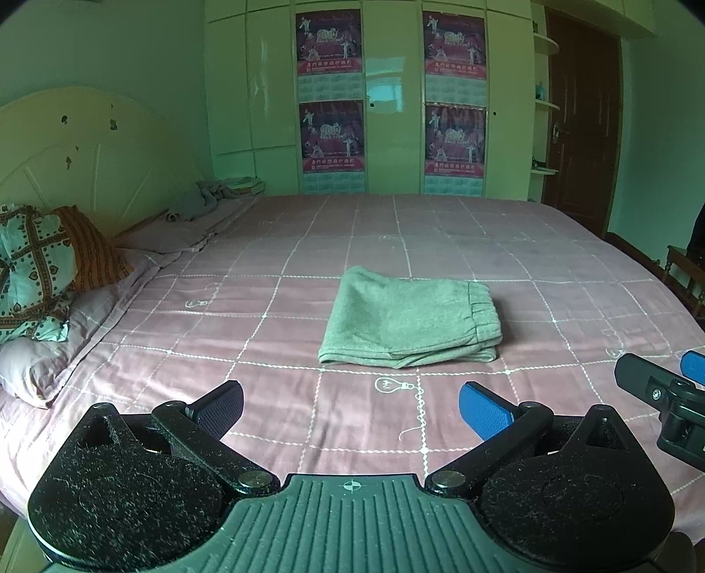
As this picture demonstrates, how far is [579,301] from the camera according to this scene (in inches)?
25.76

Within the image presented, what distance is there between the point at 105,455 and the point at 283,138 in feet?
6.97

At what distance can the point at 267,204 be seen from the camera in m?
1.42

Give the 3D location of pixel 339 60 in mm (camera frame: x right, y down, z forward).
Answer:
(-79, -1466, 1562)

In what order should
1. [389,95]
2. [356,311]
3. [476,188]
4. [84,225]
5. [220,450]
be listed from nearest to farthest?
[220,450] → [356,311] → [84,225] → [389,95] → [476,188]

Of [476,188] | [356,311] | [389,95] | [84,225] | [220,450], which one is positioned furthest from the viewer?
[476,188]

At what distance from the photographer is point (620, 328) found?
554 mm

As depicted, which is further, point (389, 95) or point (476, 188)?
point (476, 188)

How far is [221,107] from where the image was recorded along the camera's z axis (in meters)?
1.72

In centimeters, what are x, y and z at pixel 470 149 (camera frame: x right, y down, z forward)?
(74.4, -99.5, 182.4)

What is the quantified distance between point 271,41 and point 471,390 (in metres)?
2.20

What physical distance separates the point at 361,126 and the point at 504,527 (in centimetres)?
208.3

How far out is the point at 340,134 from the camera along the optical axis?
1.82m

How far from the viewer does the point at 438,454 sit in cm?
37.0

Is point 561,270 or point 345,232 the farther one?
point 345,232

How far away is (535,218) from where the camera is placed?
118.9cm

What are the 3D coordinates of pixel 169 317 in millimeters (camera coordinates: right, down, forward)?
(-417, 26, 667)

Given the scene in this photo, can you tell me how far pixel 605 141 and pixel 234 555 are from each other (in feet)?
11.11

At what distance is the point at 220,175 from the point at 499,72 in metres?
1.95

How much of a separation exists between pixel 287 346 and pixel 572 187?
113.99 inches

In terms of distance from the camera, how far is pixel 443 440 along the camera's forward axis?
389mm

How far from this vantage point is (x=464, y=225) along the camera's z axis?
3.627 ft

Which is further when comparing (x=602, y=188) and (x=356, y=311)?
(x=602, y=188)
